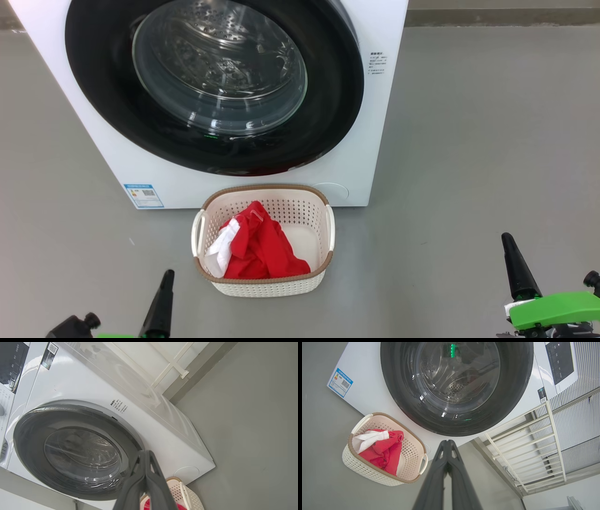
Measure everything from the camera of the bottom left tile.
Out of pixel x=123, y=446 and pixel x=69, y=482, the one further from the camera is pixel x=69, y=482.
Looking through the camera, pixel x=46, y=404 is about 37.4 cm away.
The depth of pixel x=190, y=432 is 63.2 cm.
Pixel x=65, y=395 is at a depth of 39.2 cm.
